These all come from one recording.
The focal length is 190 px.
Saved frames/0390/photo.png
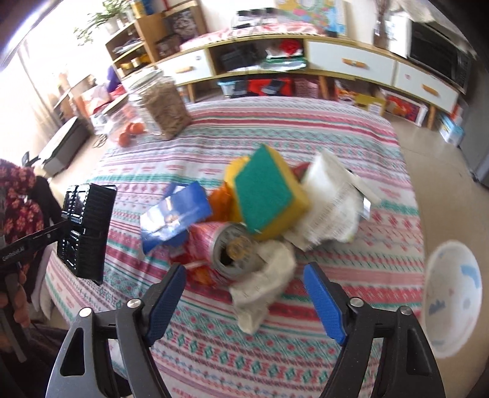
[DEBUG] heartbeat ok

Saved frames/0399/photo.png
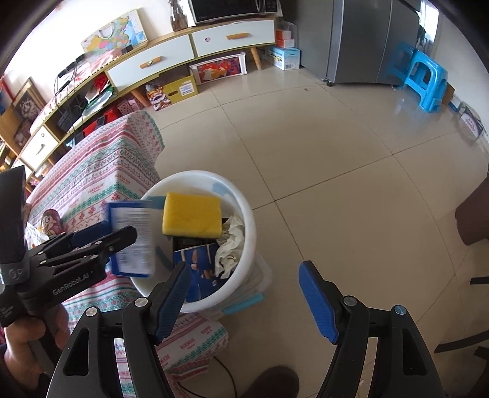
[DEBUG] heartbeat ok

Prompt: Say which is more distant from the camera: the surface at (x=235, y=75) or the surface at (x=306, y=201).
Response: the surface at (x=235, y=75)

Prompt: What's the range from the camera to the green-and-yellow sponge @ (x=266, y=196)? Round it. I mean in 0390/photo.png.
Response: 17 cm

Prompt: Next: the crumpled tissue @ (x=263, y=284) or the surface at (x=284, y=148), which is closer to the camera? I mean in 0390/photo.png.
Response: the crumpled tissue @ (x=263, y=284)

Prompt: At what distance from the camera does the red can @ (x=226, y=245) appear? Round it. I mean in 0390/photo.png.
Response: 15 cm

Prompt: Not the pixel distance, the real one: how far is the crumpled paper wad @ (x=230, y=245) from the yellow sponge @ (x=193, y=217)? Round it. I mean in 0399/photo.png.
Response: 7 cm

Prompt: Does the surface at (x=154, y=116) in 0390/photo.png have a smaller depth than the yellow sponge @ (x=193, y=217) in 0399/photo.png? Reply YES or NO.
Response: NO

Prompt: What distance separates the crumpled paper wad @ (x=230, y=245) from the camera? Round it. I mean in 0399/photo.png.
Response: 26 cm

